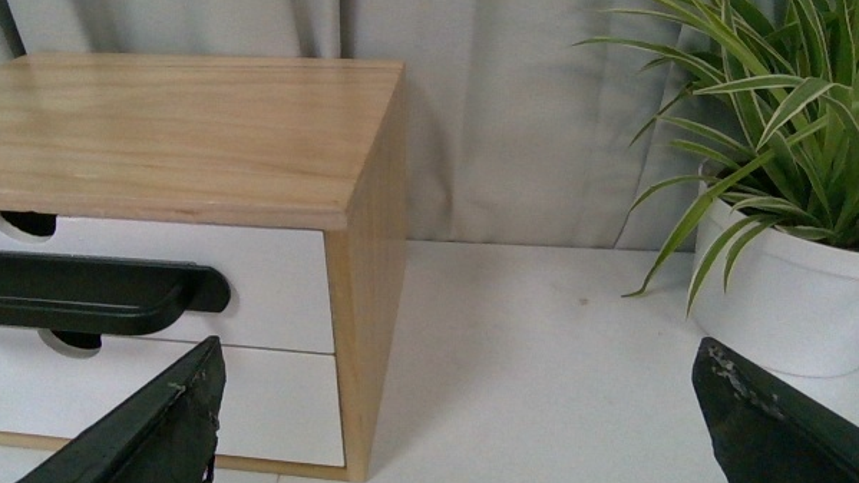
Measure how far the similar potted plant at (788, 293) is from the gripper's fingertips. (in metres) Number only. 0.425
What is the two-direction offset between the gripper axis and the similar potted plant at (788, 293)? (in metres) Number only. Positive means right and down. 0.278, 0.186
